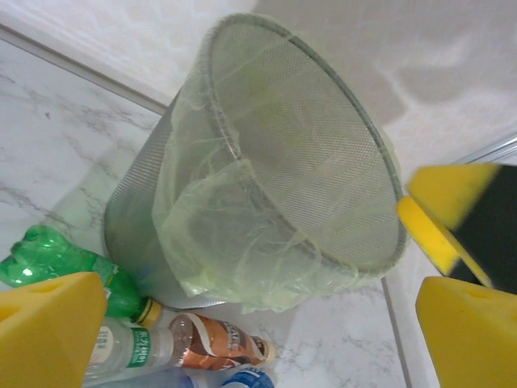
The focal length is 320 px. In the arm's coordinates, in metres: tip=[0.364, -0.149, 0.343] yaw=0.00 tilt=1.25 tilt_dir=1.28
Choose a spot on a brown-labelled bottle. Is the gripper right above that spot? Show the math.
Brown-labelled bottle: at (214, 343)
Going straight down, the gripper lands at: (35, 374)
Error right in the image ~ 0.161 m
Error up in the image ~ 0.040 m
Image right, in the arm's axes = (cos(yaw), sin(yaw)) = (cos(0.00), sin(0.00)) = (1.000, 0.000)
Image up, in the arm's axes = (-sin(yaw), cos(yaw)) = (0.000, 1.000)
Move = error right * image right + error up * image up = 0.161 * (1.000, 0.000) + 0.040 * (0.000, 1.000) = (0.161, 0.040) m
Goal = tip + move = (0.364, -0.149) + (0.161, 0.040) = (0.525, -0.109) m
Distance to move = sqrt(0.161**2 + 0.040**2) = 0.166 m
Lined up (within 0.02 m)? 0.166 >= 0.02, so no
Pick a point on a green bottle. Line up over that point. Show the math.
Green bottle: at (48, 255)
Going straight down, the gripper lands at: (35, 374)
Error right in the image ~ -0.035 m (measured in the arm's xy plane; from this camera angle, the point appears right of the landing spot)
Error up in the image ~ 0.093 m
Image right, in the arm's axes = (cos(yaw), sin(yaw)) = (cos(0.00), sin(0.00)) = (1.000, 0.000)
Image up, in the arm's axes = (-sin(yaw), cos(yaw)) = (0.000, 1.000)
Move = error right * image right + error up * image up = -0.035 * (1.000, 0.000) + 0.093 * (0.000, 1.000) = (-0.035, 0.093) m
Goal = tip + move = (0.364, -0.149) + (-0.035, 0.093) = (0.329, -0.056) m
Distance to move = sqrt((-0.035)**2 + 0.093**2) = 0.099 m
Lined up already (within 0.02 m)? 0.099 >= 0.02, so no
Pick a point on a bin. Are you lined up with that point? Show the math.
Bin: at (275, 162)
Going straight down, the gripper lands at: (35, 374)
Error right in the image ~ 0.181 m
Error up in the image ~ 0.275 m
Image right, in the arm's axes = (cos(yaw), sin(yaw)) = (cos(0.00), sin(0.00)) = (1.000, 0.000)
Image up, in the arm's axes = (-sin(yaw), cos(yaw)) = (0.000, 1.000)
Move = error right * image right + error up * image up = 0.181 * (1.000, 0.000) + 0.275 * (0.000, 1.000) = (0.181, 0.275) m
Goal = tip + move = (0.364, -0.149) + (0.181, 0.275) = (0.545, 0.126) m
Distance to move = sqrt(0.181**2 + 0.275**2) = 0.329 m
Lined up (within 0.02 m)? 0.329 >= 0.02, so no
